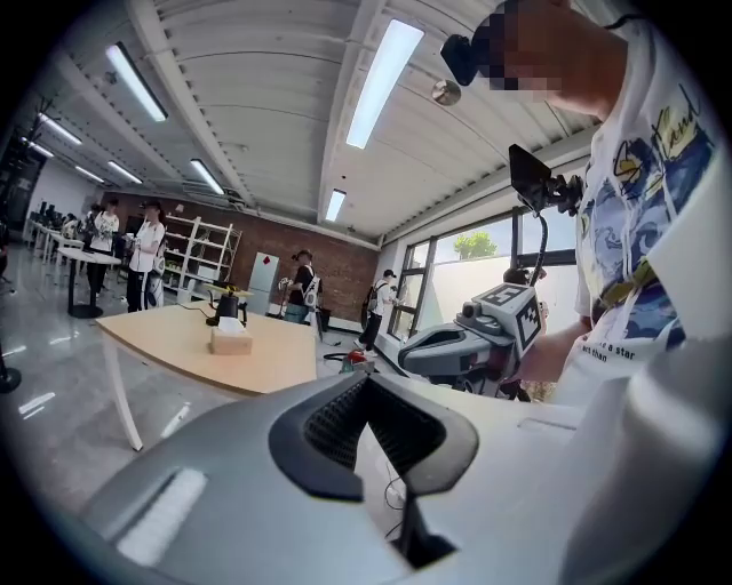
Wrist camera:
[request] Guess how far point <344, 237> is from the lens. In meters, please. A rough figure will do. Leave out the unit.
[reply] 4.4
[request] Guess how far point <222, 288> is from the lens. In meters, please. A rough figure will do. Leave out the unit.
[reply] 2.0
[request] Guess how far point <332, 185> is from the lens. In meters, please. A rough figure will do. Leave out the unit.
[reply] 2.8
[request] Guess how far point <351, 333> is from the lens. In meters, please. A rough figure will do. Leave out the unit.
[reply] 4.7
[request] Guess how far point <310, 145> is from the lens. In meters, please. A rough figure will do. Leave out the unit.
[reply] 1.9
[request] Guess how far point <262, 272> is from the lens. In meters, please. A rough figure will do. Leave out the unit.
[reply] 3.5
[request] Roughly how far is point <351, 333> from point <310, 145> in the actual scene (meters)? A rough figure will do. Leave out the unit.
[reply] 4.2
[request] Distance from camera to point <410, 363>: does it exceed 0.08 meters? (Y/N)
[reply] Y
